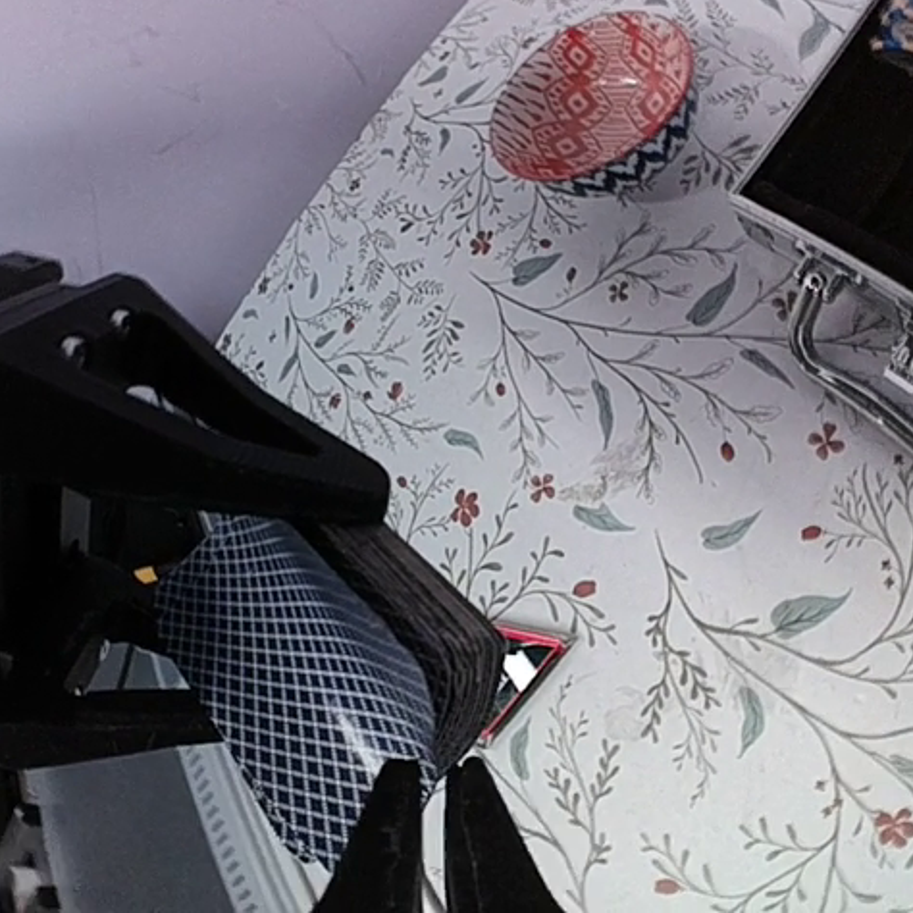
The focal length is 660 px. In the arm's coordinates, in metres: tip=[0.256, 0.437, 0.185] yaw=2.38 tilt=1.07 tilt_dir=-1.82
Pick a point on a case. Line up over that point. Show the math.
Case: at (896, 210)
Going straight down, the gripper lands at: (740, 728)
Offset right in the picture ≈ 0.115 m
Offset up in the picture ≈ 0.176 m
Picture right, in the arm's axes = (cos(yaw), sin(yaw)) = (cos(2.38), sin(2.38)) = (-0.724, 0.690)
Picture up, in the arm's axes = (-sin(yaw), cos(yaw)) = (-0.690, -0.724)
Move = offset right × picture right + offset up × picture up = 0.115 × (-0.724, 0.690) + 0.176 × (-0.690, -0.724) = (-0.205, -0.048) m
Target = tip + move = (0.256, 0.437) + (-0.205, -0.048) = (0.051, 0.389) m
Distance to move = √((-0.205)² + (-0.048)²) = 0.211 m
Lined up to begin with (within 0.02 m)? 0.211 ≥ 0.02, so no
